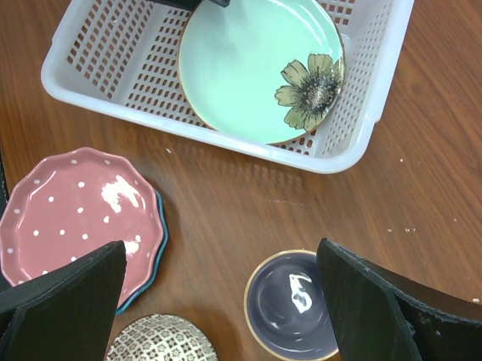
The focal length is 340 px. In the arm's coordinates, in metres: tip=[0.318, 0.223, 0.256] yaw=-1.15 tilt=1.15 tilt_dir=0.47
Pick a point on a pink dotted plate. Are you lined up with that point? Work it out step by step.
Pink dotted plate: pixel (83, 200)
Spot straight below the gripper: (248, 278)
Gap right in the image: about -0.193 m
Gap up in the image: about 0.092 m
Image right, in the arm's axes = (cos(yaw), sin(yaw)) = (cos(-1.15), sin(-1.15)) = (0.408, -0.913)
Image up, in the arm's axes = (-sin(yaw), cos(yaw)) = (0.913, 0.408)
Move = gap right * image right + gap up * image up = -0.193 * (0.408, -0.913) + 0.092 * (0.913, 0.408) = (0.005, 0.214) m
Target = tip + move = (0.318, 0.223) + (0.005, 0.214) = (0.323, 0.437) m
Distance to move = sqrt(0.005^2 + 0.214^2) = 0.214 m
Lined up (within 0.02 m)? 0.214 >= 0.02, so no
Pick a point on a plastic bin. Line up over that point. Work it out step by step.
Plastic bin: pixel (110, 64)
Spot straight below the gripper: (248, 278)
Gap right in the image: about -0.170 m
Gap up in the image: about 0.270 m
Image right, in the arm's axes = (cos(yaw), sin(yaw)) = (cos(-1.15), sin(-1.15)) = (0.408, -0.913)
Image up, in the arm's axes = (-sin(yaw), cos(yaw)) = (0.913, 0.408)
Move = gap right * image right + gap up * image up = -0.170 * (0.408, -0.913) + 0.270 * (0.913, 0.408) = (0.177, 0.265) m
Target = tip + move = (0.318, 0.223) + (0.177, 0.265) = (0.495, 0.488) m
Distance to move = sqrt(0.177^2 + 0.265^2) = 0.319 m
Lined up already (within 0.02 m)? 0.319 >= 0.02, so no
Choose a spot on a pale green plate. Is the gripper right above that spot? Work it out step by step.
Pale green plate: pixel (252, 83)
Spot straight below the gripper: (248, 278)
Gap right in the image: about 0.012 m
Gap up in the image: about 0.231 m
Image right, in the arm's axes = (cos(yaw), sin(yaw)) = (cos(-1.15), sin(-1.15)) = (0.408, -0.913)
Image up, in the arm's axes = (-sin(yaw), cos(yaw)) = (0.913, 0.408)
Move = gap right * image right + gap up * image up = 0.012 * (0.408, -0.913) + 0.231 * (0.913, 0.408) = (0.216, 0.083) m
Target = tip + move = (0.318, 0.223) + (0.216, 0.083) = (0.534, 0.306) m
Distance to move = sqrt(0.216^2 + 0.083^2) = 0.231 m
Lined up (within 0.02 m)? 0.231 >= 0.02, so no
